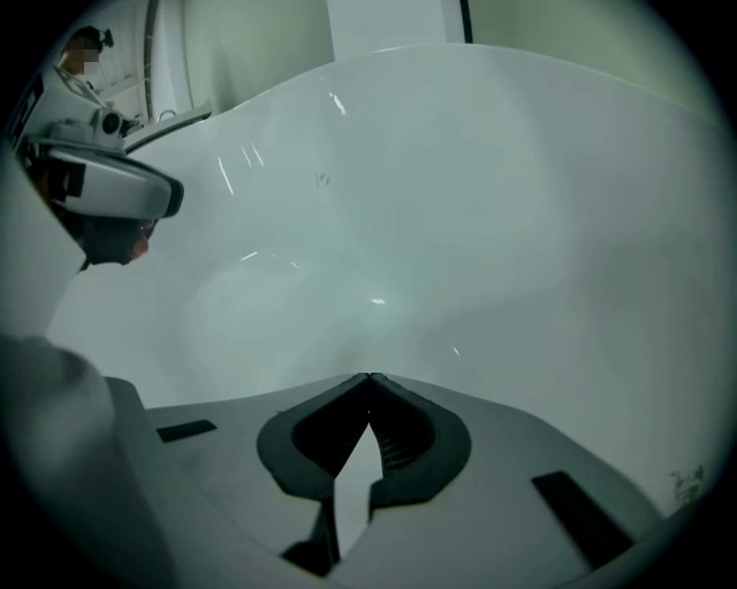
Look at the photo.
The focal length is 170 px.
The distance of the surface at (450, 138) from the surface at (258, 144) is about 381 mm.
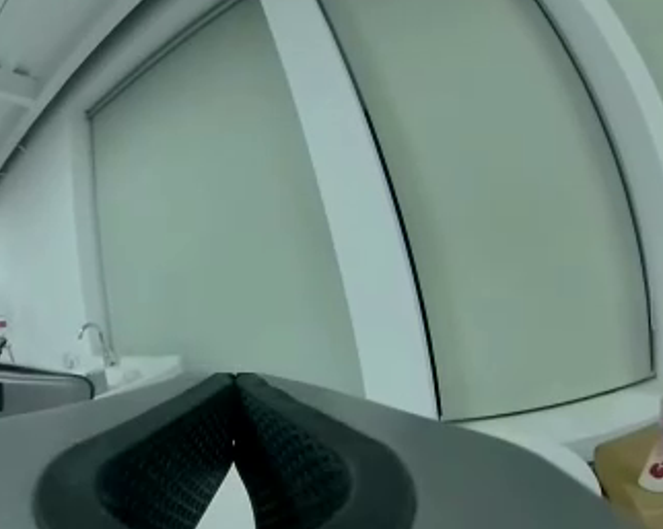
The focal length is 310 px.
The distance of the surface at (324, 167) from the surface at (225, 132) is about 628 mm.
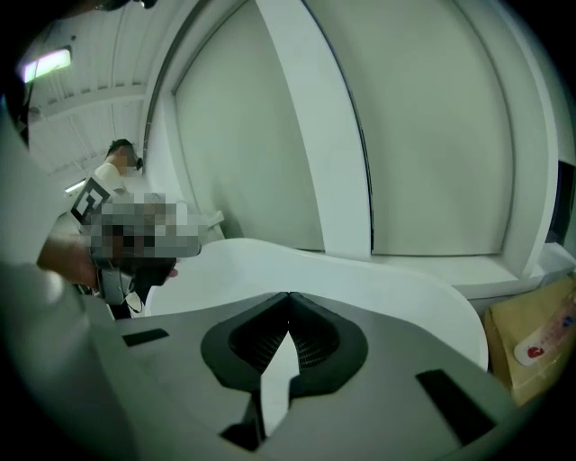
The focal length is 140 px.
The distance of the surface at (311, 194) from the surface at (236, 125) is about 734 mm.
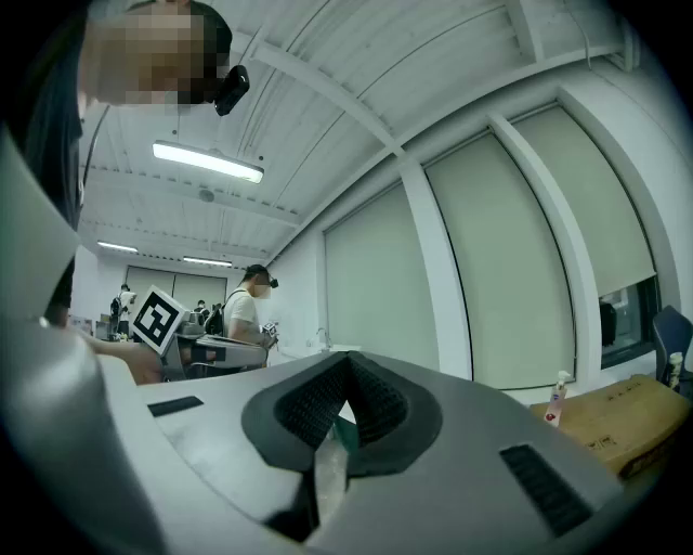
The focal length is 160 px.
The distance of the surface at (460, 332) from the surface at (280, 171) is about 2547 mm.
